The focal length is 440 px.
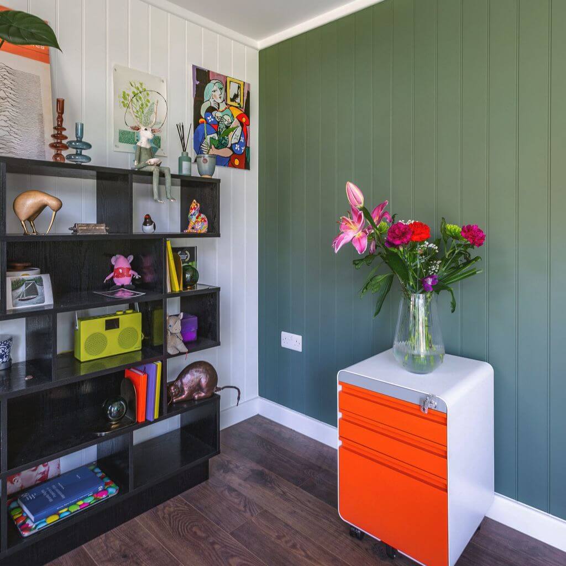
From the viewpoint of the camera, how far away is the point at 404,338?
1727mm

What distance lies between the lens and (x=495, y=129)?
1.82m

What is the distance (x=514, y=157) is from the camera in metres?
1.78

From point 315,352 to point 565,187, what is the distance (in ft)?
4.84

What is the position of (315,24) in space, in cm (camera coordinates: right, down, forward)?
(18, -143, 243)

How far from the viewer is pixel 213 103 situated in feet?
8.30

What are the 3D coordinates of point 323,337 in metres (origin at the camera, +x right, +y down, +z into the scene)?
(0.23, 0.31, 2.53)

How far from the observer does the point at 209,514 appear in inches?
75.9

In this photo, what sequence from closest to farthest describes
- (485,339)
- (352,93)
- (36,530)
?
(36,530) → (485,339) → (352,93)

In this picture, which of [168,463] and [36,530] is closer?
[36,530]

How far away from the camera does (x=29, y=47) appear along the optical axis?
180cm

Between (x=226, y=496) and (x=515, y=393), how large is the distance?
53.4 inches

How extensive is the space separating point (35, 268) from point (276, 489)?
1.45 meters

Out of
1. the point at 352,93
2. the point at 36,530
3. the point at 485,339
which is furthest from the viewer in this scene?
the point at 352,93

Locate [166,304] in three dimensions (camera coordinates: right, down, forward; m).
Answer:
(-0.54, 0.10, 2.03)

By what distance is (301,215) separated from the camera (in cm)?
259

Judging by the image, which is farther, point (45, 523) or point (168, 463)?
point (168, 463)

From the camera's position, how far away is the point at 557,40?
1.65 metres

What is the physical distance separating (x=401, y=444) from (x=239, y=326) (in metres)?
1.43

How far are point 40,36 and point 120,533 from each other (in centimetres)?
179

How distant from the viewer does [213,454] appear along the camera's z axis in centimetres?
216

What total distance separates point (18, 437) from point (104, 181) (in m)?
1.12
